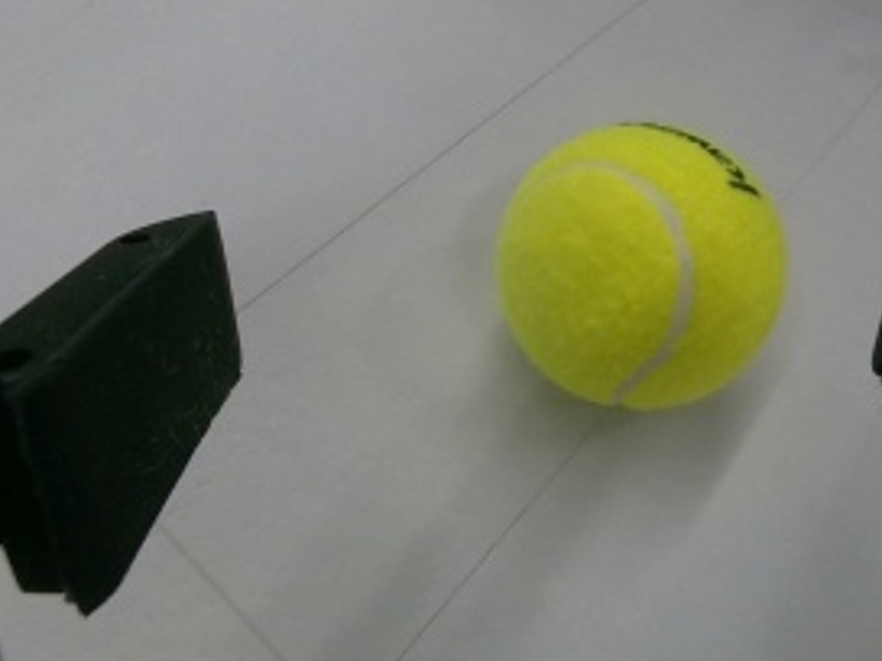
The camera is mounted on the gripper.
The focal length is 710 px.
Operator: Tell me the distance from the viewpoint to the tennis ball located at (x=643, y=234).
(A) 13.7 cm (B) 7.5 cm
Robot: A
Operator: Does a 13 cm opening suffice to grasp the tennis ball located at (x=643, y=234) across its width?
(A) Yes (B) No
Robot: A
